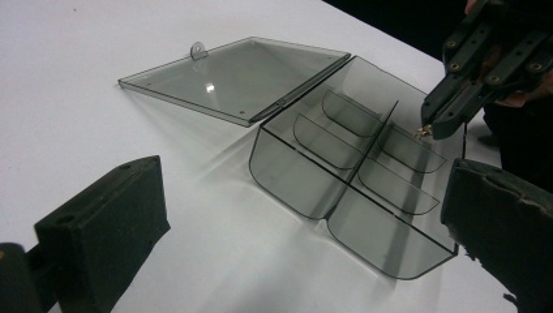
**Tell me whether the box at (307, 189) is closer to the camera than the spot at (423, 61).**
yes

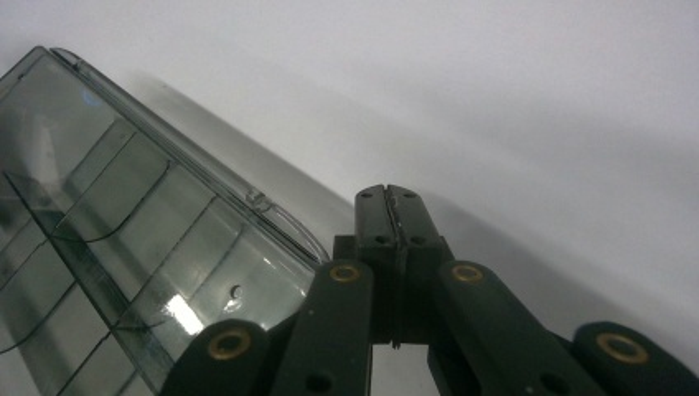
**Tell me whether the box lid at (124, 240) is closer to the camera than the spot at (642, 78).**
no

